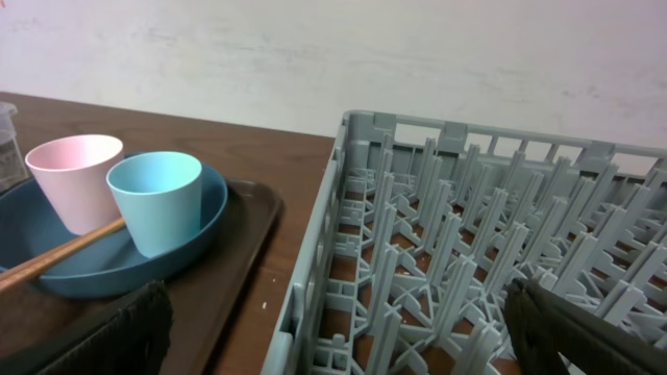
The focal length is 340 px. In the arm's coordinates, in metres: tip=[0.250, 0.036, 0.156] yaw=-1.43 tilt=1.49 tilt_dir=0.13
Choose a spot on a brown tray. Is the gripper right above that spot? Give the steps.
Brown tray: at (38, 313)
Going straight down, the gripper lands: below the image
Gap right in the image ≈ -0.222 m
Gap up in the image ≈ 0.115 m
Image right, in the arm's axes = (cos(yaw), sin(yaw)) = (cos(-1.43), sin(-1.43)) = (0.140, -0.990)
Image up, in the arm's axes = (-sin(yaw), cos(yaw)) = (0.990, 0.140)
Move = gap right × image right + gap up × image up = -0.222 × (0.140, -0.990) + 0.115 × (0.990, 0.140) = (0.083, 0.236) m
Target = tip + move = (0.250, 0.036) + (0.083, 0.236) = (0.333, 0.272) m
Distance to move = √(0.083² + 0.236²) = 0.250 m
Lined up (within 0.02 m)? 0.250 ≥ 0.02, so no
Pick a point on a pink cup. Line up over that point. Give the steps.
Pink cup: at (58, 171)
Going straight down, the gripper lands: below the image
Gap right in the image ≈ -0.226 m
Gap up in the image ≈ 0.187 m
Image right, in the arm's axes = (cos(yaw), sin(yaw)) = (cos(-1.43), sin(-1.43)) = (0.140, -0.990)
Image up, in the arm's axes = (-sin(yaw), cos(yaw)) = (0.990, 0.140)
Move = gap right × image right + gap up × image up = -0.226 × (0.140, -0.990) + 0.187 × (0.990, 0.140) = (0.153, 0.250) m
Target = tip + move = (0.250, 0.036) + (0.153, 0.250) = (0.403, 0.286) m
Distance to move = √(0.153² + 0.250²) = 0.293 m
Lined up before the move (within 0.02 m)? 0.293 ≥ 0.02, so no
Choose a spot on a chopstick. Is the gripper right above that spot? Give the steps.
Chopstick: at (31, 269)
Going straight down, the gripper lands: below the image
Gap right in the image ≈ -0.201 m
Gap up in the image ≈ 0.107 m
Image right, in the arm's axes = (cos(yaw), sin(yaw)) = (cos(-1.43), sin(-1.43)) = (0.140, -0.990)
Image up, in the arm's axes = (-sin(yaw), cos(yaw)) = (0.990, 0.140)
Move = gap right × image right + gap up × image up = -0.201 × (0.140, -0.990) + 0.107 × (0.990, 0.140) = (0.078, 0.214) m
Target = tip + move = (0.250, 0.036) + (0.078, 0.214) = (0.328, 0.250) m
Distance to move = √(0.078² + 0.214²) = 0.228 m
Lined up (within 0.02 m)? 0.228 ≥ 0.02, so no
